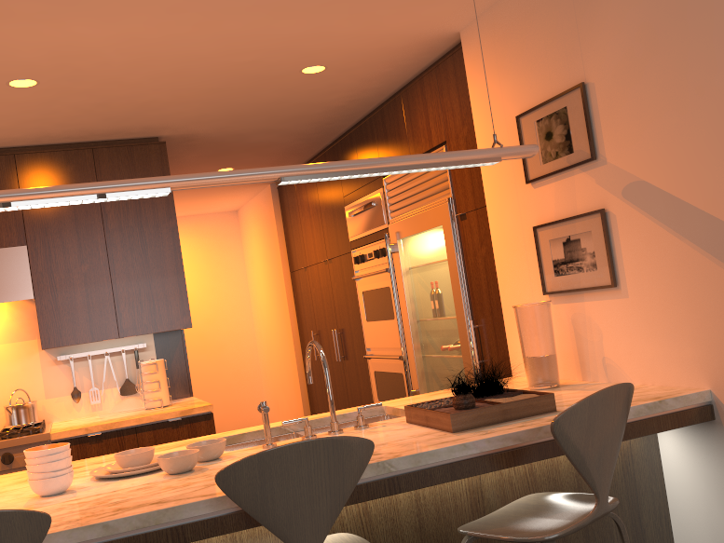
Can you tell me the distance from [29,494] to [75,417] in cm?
261

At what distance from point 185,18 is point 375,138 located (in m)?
2.15

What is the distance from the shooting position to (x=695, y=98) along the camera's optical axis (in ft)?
8.66

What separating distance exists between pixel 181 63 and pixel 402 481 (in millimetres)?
2375

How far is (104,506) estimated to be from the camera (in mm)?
2263

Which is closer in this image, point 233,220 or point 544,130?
point 544,130

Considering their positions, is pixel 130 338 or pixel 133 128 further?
pixel 130 338

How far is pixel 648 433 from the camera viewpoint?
2633mm

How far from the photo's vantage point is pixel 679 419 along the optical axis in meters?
2.68

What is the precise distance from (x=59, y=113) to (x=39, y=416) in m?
1.92

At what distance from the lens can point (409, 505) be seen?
2.67 m

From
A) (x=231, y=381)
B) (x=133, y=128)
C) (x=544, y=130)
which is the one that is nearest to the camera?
(x=544, y=130)

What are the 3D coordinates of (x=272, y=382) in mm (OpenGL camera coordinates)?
(-939, -1164, -8645)

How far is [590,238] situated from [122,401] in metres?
3.29

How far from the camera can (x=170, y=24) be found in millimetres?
3345

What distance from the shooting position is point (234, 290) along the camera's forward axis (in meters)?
9.10

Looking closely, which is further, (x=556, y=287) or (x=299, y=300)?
(x=299, y=300)

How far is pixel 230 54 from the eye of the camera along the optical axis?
3825mm

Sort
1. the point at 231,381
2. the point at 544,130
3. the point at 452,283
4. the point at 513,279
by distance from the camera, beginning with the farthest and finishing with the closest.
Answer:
the point at 231,381 > the point at 452,283 > the point at 513,279 > the point at 544,130

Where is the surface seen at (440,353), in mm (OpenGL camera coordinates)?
(452, -475, -4775)

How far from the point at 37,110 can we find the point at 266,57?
4.13 feet

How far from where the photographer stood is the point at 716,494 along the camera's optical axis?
2.77 metres

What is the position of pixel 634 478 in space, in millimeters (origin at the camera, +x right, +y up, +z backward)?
(975, -742, -2959)
